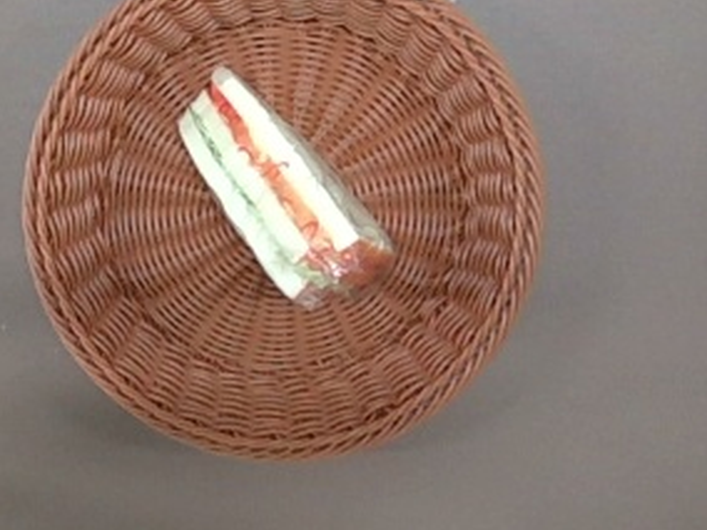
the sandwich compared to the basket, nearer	The sandwich
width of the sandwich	0.06 m
